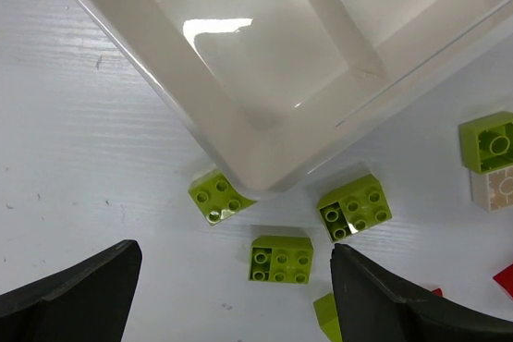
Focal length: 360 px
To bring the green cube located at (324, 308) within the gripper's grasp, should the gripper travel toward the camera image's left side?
no
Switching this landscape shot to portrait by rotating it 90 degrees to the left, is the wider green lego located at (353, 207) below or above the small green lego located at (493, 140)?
below
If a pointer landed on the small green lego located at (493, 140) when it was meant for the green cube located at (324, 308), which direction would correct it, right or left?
left
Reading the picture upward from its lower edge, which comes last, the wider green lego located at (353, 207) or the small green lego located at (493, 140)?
the small green lego
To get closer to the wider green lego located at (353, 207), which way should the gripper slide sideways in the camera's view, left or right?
right
